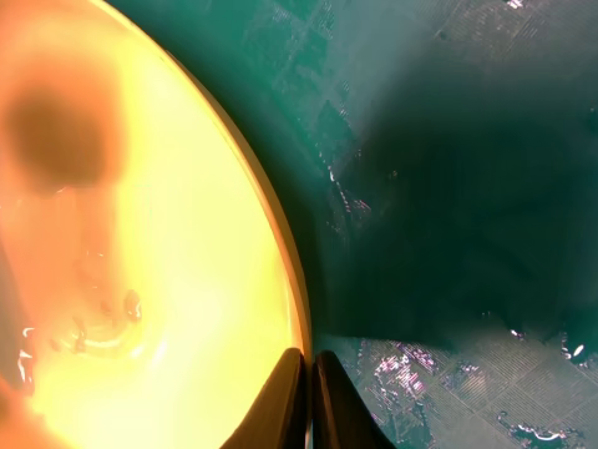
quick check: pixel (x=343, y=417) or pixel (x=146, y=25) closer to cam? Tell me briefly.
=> Pixel (x=343, y=417).
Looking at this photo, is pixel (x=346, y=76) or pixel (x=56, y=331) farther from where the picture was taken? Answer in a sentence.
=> The farther one is pixel (x=56, y=331).
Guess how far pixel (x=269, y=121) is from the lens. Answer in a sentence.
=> Its depth is about 4.1 in.
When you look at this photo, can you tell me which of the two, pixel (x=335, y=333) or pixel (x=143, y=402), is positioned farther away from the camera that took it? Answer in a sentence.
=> Pixel (x=143, y=402) lies farther out.
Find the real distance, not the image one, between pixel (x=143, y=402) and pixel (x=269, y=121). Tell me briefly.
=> roughly 4.4 in
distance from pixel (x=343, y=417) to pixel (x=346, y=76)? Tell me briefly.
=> Roughly 2.8 in.
